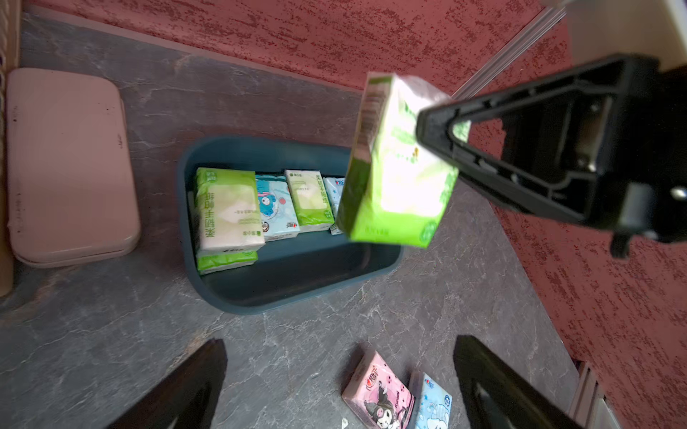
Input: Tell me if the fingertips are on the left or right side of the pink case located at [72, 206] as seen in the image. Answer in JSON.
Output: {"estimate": "right"}
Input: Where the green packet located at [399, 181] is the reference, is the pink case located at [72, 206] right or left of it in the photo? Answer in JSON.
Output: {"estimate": "left"}
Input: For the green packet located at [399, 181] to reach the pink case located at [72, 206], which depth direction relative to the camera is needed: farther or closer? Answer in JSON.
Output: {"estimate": "farther"}
